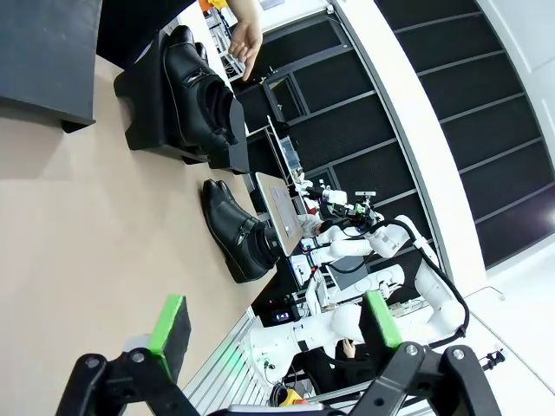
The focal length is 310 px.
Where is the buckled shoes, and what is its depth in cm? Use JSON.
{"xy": [233, 233], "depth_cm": 73.0}
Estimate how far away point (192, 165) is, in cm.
76.3
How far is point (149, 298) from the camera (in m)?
0.423
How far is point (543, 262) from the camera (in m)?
3.547
